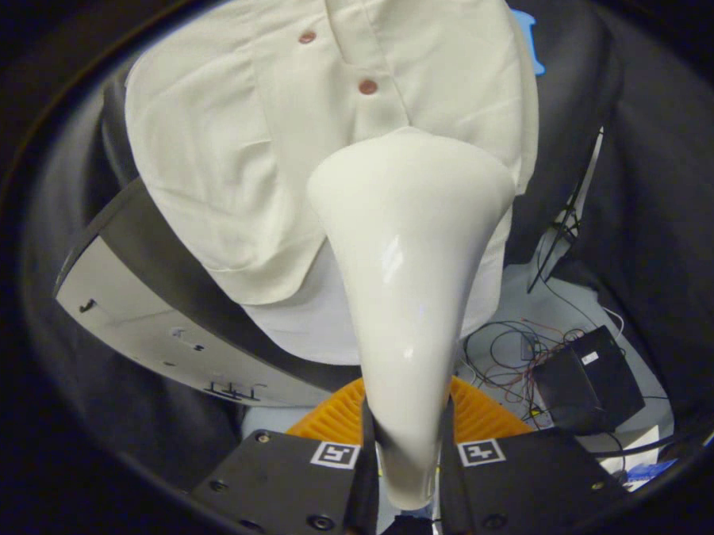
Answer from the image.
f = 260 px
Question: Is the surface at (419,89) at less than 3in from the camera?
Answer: No

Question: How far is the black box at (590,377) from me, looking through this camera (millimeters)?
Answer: 412mm

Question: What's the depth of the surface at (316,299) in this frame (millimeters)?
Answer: 288mm

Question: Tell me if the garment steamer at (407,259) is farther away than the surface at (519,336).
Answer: No

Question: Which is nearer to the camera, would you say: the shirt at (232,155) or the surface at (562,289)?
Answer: The shirt at (232,155)

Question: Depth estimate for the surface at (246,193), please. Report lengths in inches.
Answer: 8.7in

